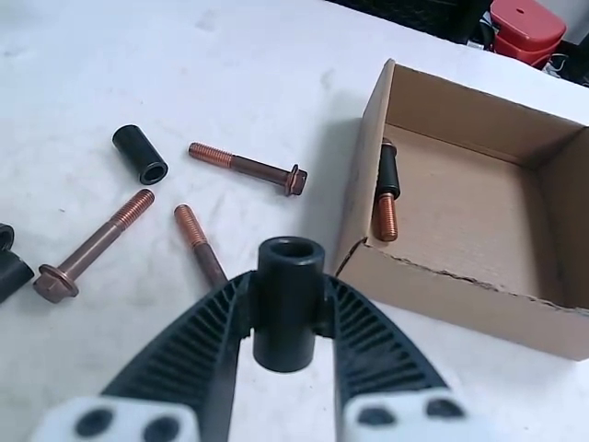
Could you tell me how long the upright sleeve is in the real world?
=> 4.2 cm end to end.
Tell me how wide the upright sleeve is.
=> About 1.9 cm, judging by the image.
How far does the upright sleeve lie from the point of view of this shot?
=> It's roughly 12.1 cm from the lens.
